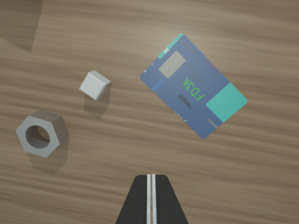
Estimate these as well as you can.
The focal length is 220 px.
The straight-line distance between the nut at (34, 136) and the block at (94, 85) is 89mm.
The camera depth at the block at (94, 85) is 189mm.
From where the picture was taken, the card at (193, 86) is about 198mm away.
The nut at (34, 136) lies at roughly 221mm from the camera.
Between point (55, 41) and the card at (193, 86), the distance is 132mm.
Measured from the camera, point (213, 73) is 193mm away.
